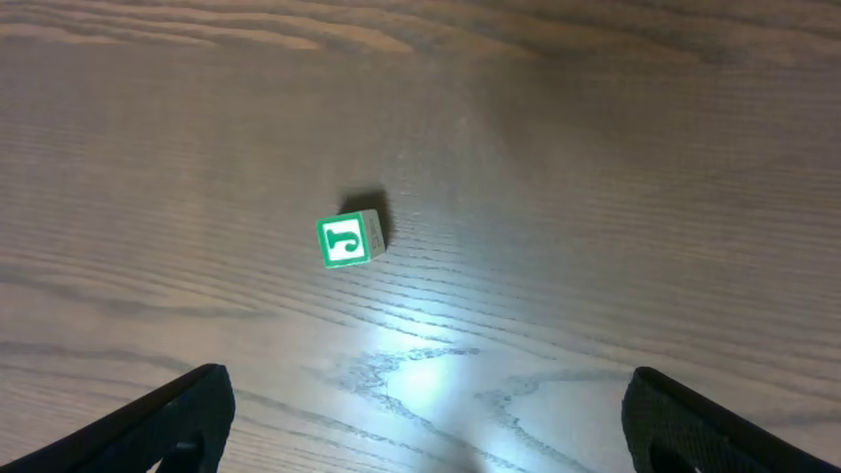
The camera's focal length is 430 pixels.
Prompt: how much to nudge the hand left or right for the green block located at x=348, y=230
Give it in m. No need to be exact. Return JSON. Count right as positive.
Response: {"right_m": -0.04}

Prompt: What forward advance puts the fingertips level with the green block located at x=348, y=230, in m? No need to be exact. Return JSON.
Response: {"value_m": 0.15}

